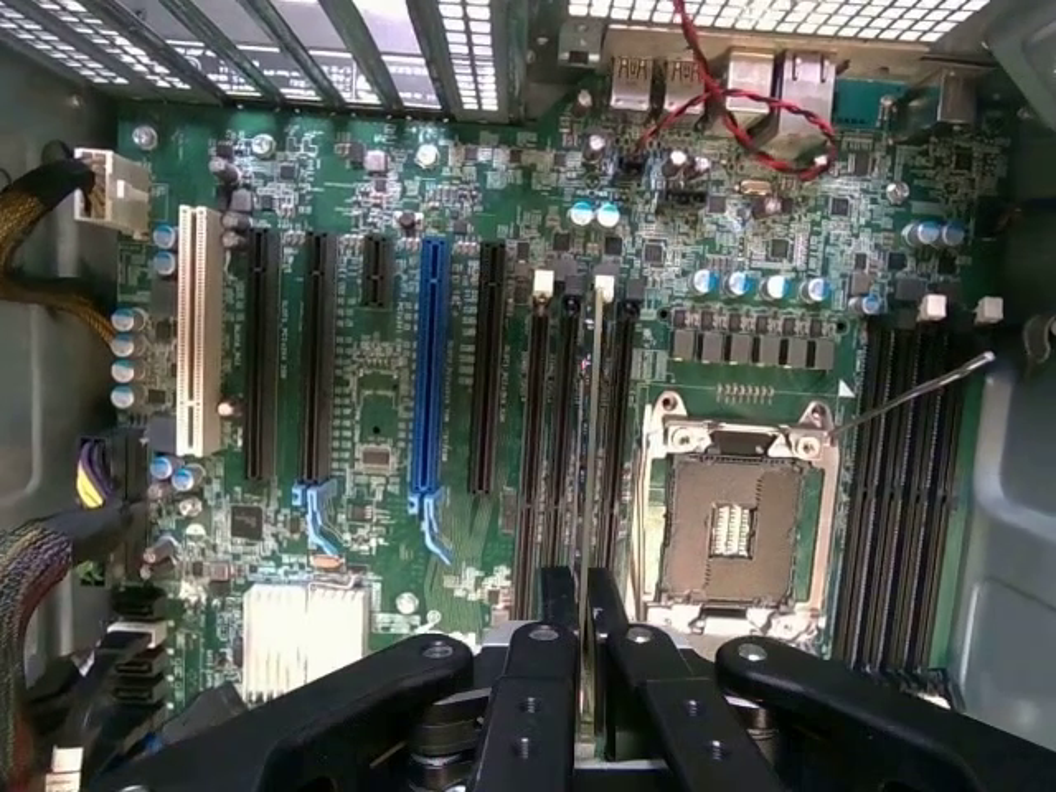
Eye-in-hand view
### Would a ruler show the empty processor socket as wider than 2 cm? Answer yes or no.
Yes.

